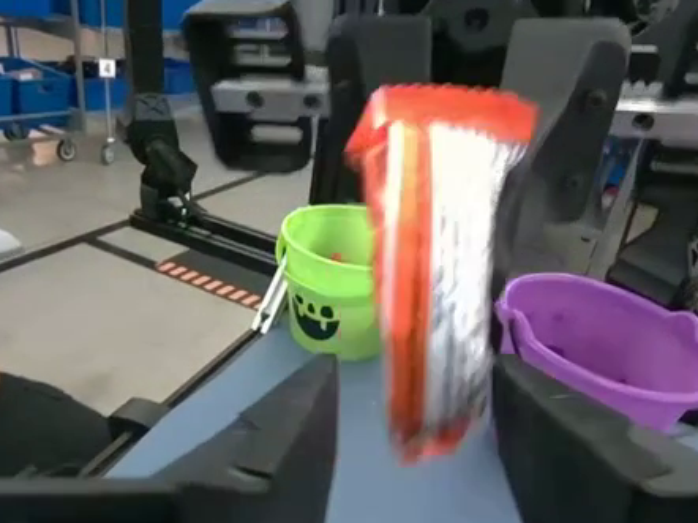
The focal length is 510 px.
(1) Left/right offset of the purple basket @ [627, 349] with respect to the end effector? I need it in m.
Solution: Should be 0.215m right.
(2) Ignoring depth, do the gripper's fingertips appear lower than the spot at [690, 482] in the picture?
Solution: No.
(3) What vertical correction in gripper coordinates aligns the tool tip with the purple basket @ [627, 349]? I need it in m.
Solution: It's 0.152m down in the gripper's frame.
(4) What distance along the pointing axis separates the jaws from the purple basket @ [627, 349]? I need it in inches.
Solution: 11.9in.
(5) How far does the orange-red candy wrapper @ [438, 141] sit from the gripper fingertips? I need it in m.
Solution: Something like 0.048m.
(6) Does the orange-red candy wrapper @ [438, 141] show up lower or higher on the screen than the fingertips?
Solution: In the camera image, the orange-red candy wrapper @ [438, 141] appears higher than the fingertips.
